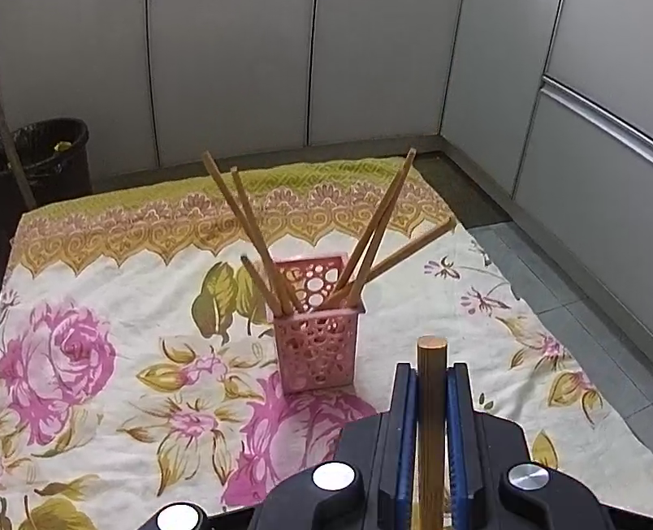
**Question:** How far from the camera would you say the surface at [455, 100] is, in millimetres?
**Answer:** 1332 millimetres

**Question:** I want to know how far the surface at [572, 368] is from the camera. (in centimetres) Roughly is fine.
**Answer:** 46 centimetres

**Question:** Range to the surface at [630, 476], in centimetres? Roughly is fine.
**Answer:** 36 centimetres

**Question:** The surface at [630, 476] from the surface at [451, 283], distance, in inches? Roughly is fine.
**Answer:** 12 inches

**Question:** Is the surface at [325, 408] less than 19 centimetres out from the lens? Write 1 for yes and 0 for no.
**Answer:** 0

